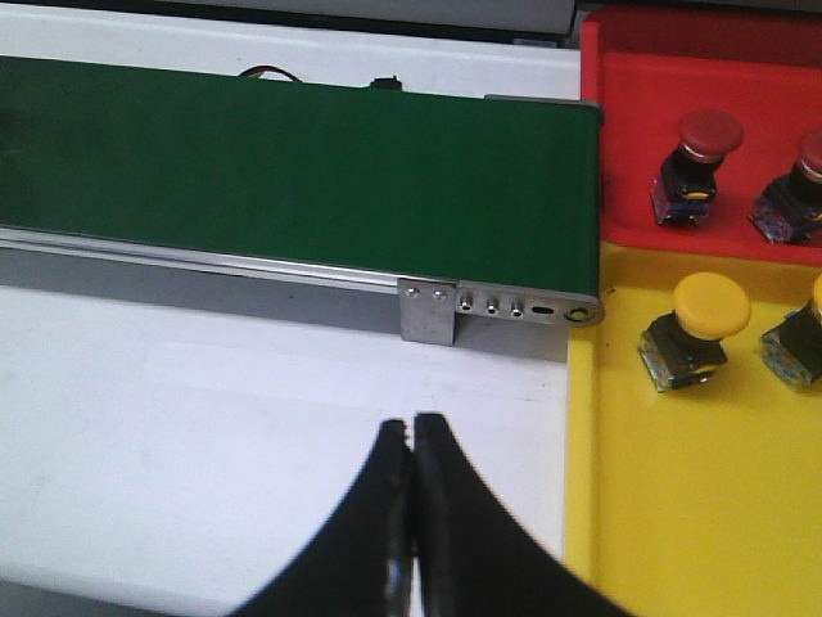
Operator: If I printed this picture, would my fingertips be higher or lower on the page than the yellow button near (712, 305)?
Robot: lower
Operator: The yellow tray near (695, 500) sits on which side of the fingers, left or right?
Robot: right
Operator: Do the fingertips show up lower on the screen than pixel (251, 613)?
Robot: no
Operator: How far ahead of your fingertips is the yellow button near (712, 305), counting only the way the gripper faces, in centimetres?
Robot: 20.2 cm
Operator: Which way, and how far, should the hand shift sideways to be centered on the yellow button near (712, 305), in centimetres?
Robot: right by 14.9 cm
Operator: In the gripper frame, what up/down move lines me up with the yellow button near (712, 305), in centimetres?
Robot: down by 4.7 cm
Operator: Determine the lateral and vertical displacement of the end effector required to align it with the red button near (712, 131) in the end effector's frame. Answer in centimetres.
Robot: right by 18.0 cm; up by 2.7 cm
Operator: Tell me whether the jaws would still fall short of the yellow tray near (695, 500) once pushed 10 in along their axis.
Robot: no
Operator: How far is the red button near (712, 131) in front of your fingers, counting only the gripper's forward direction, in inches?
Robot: 11.8 in
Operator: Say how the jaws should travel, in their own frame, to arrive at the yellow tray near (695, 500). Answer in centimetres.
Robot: right by 15.1 cm; down by 15.4 cm; forward by 18.6 cm
